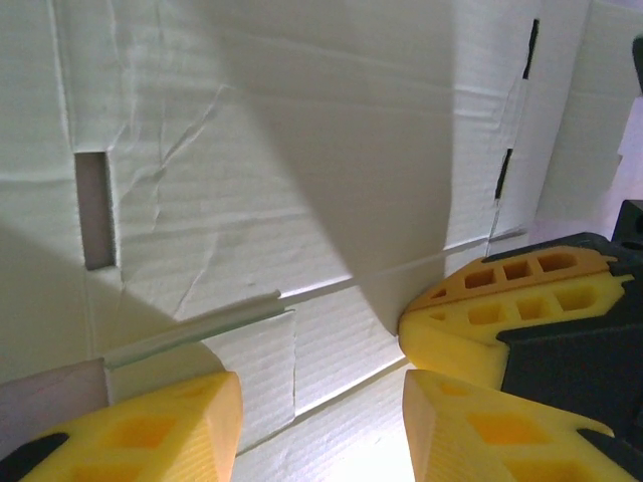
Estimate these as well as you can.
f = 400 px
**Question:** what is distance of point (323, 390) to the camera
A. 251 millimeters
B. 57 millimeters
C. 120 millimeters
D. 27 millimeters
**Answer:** C

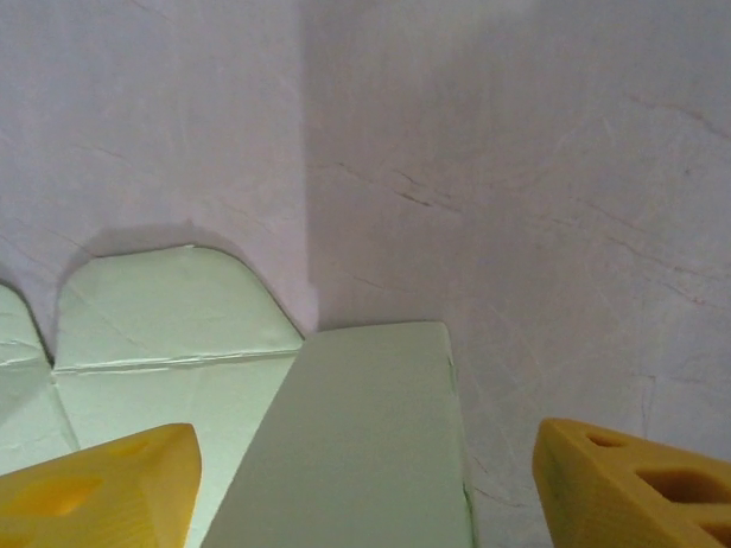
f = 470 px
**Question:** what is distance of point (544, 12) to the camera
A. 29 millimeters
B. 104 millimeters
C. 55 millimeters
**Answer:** B

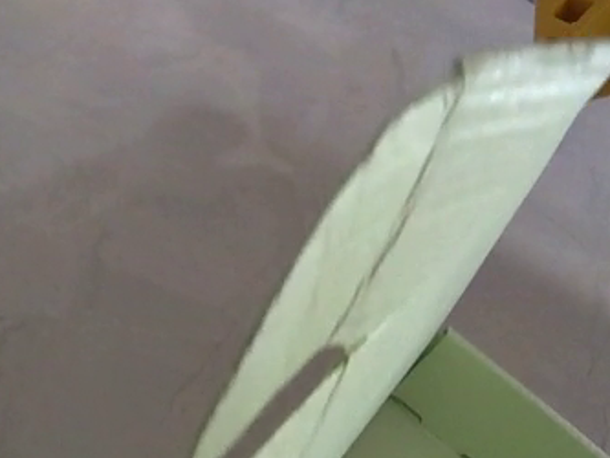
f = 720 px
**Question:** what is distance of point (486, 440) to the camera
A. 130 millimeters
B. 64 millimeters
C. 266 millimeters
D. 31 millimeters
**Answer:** C

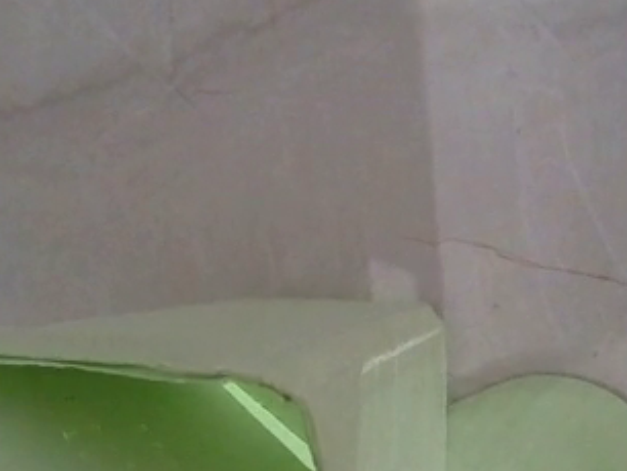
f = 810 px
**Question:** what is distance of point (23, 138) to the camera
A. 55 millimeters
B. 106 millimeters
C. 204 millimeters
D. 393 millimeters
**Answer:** C

